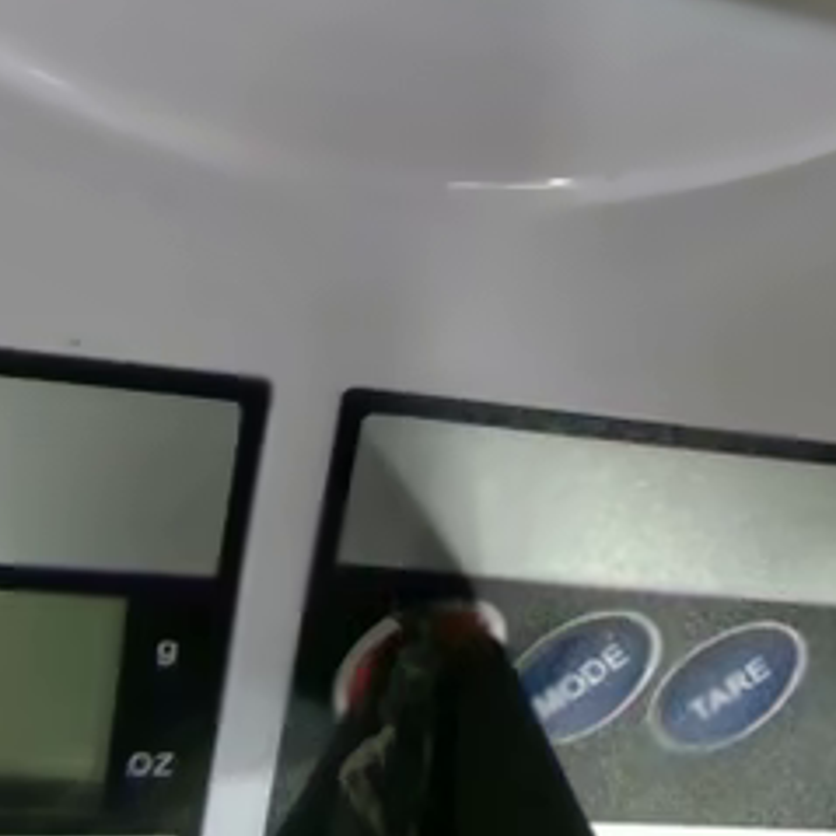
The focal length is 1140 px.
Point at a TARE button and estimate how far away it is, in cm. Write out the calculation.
Position in the image: (729, 687)
Endpoints: (652, 726), (802, 651)
Size in pixels = √((802 − 652)² + (726 − 651)²) = 168 px
True size ≈ 1.5 cm
Distance = focal length × true size ÷ size in pixels = 1140 × 1.5 ÷ 168 = 10.2 cm
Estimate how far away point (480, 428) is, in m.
0.09
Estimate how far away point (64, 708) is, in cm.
9.1
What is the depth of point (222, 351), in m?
0.09
